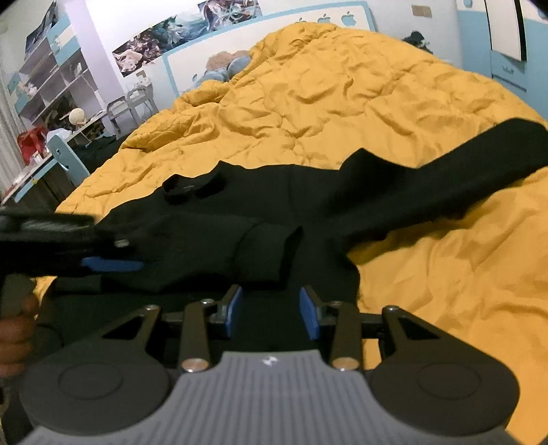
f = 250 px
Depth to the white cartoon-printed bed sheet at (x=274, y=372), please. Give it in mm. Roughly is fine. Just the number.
Not found.
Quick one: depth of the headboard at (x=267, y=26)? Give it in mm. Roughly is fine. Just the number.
1378
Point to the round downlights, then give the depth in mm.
Not visible.
